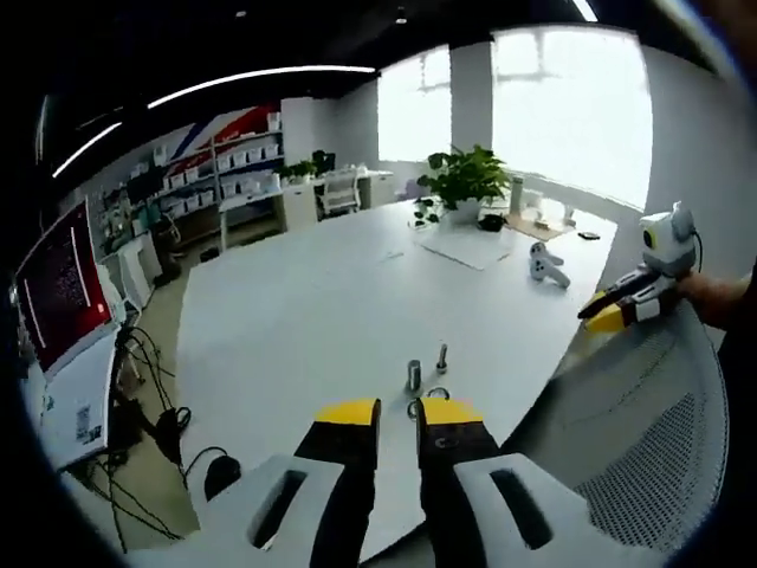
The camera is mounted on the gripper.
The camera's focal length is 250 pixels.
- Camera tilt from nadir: 59 degrees
